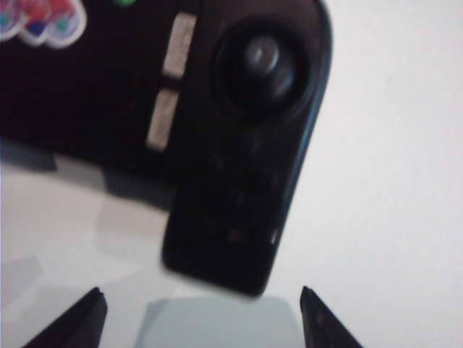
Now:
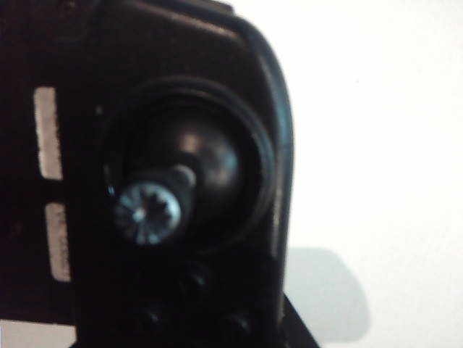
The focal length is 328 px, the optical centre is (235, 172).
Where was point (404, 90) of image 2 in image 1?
[416, 86]
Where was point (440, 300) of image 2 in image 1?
[417, 253]
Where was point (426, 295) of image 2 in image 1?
[407, 247]
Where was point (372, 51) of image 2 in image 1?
[399, 55]
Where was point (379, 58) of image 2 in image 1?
[403, 61]
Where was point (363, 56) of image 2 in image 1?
[393, 58]
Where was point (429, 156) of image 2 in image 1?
[426, 136]
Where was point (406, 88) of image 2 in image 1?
[418, 85]
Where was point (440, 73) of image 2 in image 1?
[442, 79]
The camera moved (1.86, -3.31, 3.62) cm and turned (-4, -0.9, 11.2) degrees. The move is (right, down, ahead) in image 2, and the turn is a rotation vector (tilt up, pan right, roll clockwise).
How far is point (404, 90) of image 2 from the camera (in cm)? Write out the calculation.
Same point in image 1: (416, 86)
Lens distortion: small
Without the rotation = (416, 86) rotated by (4, 0.9, -11.2) degrees = (404, 25)
Shift in y = 25 - 90 = -65 px
Pixels from centre = 25 - 172 = -147 px
Depth = (focal length * move down - pixels from centre * move ahead) / shift = (328 * (-3.31) - (-147) * 3.62) / (-65) = (-1085.68 - (-532.14)) / (-65) = -553.54 / (-65) = 8.5 cm
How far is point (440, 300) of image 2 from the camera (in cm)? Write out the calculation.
Same point in image 1: (417, 253)
Lens distortion: small
Without the rotation = (417, 253) rotated by (4, 0.9, -11.2) degrees = (432, 193)
Shift in y = 193 - 300 = -107 px
Pixels from centre = 193 - 172 = 21 px
Depth = (focal length * move down - pixels from centre * move ahead) / shift = (328 * (-3.31) - 21 * 3.62) / (-107) = (-1085.68 - 76.02) / (-107) = -1161.7 / (-107) = 10.9 cm
